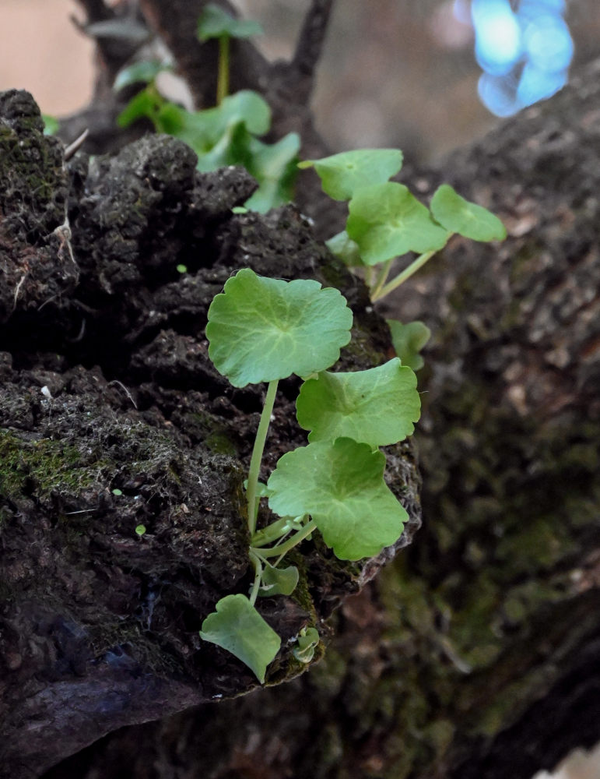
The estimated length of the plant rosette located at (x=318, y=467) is 0.091m.
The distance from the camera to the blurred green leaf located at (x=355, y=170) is 0.327m.
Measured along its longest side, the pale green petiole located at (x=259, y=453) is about 0.038m.
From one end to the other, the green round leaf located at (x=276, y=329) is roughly 0.035m.
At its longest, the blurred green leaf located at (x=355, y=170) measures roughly 0.032m.
